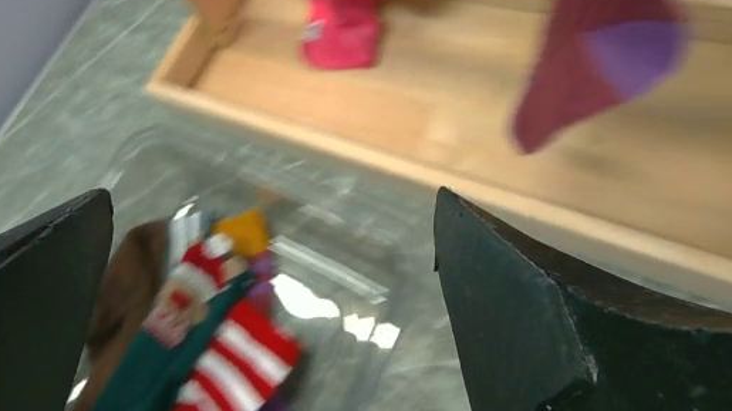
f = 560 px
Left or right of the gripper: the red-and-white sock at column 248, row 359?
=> left
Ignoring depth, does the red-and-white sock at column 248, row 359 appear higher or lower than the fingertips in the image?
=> Lower
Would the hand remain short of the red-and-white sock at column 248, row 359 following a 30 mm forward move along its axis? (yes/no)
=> Yes
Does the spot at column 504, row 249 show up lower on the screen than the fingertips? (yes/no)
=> Yes
